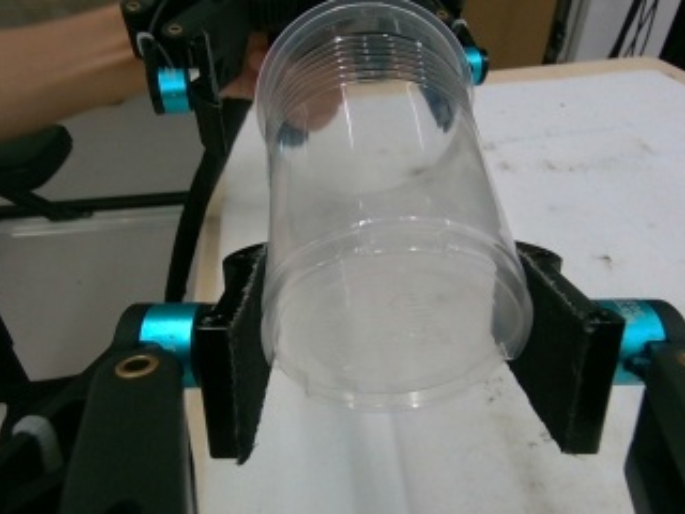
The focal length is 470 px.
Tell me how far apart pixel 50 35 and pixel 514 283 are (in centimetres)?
35.8

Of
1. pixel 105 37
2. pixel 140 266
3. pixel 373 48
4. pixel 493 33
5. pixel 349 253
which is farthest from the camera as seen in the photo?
pixel 493 33

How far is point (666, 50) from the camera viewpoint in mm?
1244

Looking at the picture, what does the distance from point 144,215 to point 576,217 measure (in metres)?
1.338

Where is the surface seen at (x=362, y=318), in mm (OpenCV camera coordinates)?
(3, 10, 79)

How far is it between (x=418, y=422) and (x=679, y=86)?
513 millimetres

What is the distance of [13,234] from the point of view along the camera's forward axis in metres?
1.378

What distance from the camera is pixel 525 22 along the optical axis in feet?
5.892

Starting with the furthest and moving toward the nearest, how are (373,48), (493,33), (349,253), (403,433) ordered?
(493,33)
(403,433)
(373,48)
(349,253)

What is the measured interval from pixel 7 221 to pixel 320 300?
1.694 m

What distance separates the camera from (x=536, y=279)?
8.8 centimetres

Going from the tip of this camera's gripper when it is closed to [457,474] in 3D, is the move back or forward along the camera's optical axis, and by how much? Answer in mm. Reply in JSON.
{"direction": "forward", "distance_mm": 96}

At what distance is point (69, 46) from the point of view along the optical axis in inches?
12.16

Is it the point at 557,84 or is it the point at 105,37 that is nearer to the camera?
the point at 105,37

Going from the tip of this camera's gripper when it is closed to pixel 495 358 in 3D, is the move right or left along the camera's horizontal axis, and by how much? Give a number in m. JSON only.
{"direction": "right", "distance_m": 0.021}

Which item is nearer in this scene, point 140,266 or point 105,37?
point 105,37

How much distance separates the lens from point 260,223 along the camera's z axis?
1.173 ft

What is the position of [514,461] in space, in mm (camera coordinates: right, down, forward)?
(78, 93, 212)

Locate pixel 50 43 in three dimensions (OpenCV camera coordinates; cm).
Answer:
(-19.8, -14.4, 31.0)

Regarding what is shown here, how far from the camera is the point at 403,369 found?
8.6 cm

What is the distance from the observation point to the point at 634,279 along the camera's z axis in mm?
294

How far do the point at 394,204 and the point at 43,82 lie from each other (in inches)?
13.51

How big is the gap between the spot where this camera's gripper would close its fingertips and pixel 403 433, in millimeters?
138

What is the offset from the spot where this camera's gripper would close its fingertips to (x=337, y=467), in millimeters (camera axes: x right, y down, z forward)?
(-10, 90, 100)

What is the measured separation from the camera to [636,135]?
434 millimetres

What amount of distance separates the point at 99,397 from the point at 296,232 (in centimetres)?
3.8

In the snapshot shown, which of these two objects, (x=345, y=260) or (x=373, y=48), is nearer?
(x=345, y=260)
